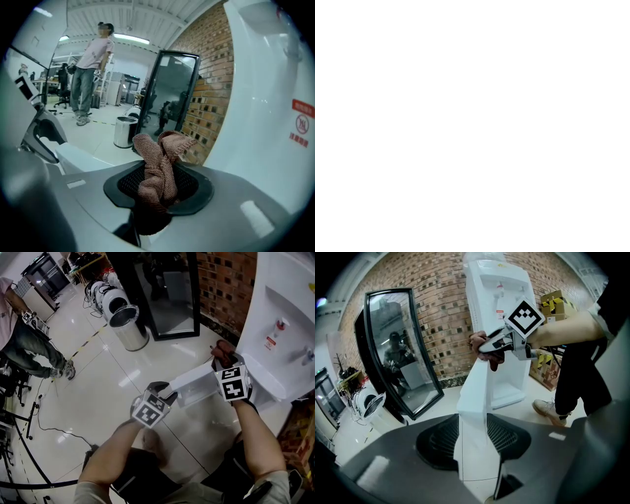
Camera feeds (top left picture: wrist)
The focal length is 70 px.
Input: Compute the depth of the cloth at x=160, y=173 in camera coordinates.
A: 0.028 m B: 0.057 m C: 0.040 m D: 0.082 m
Output: D
Input: The surface at x=189, y=120 or the surface at x=211, y=130: which one is nearer the camera?
A: the surface at x=189, y=120 B: the surface at x=211, y=130
Output: B
Input: what is distance of the surface at x=145, y=129 to the camera
A: 0.696 m B: 1.030 m C: 1.524 m
Output: A
Input: Verify: the surface at x=158, y=78 has smaller depth from the camera than the surface at x=174, y=152.
A: No B: Yes
Output: A
Input: Report the depth value at the surface at x=128, y=175.
A: 0.293 m B: 0.177 m C: 0.064 m D: 0.107 m
Output: C
Input: Calculate the distance from the cloth at x=160, y=173 to the surface at x=211, y=130.
A: 0.524 m B: 1.007 m
Output: A
Input: distance camera the surface at x=124, y=140
A: 0.750 m B: 0.376 m
Output: A
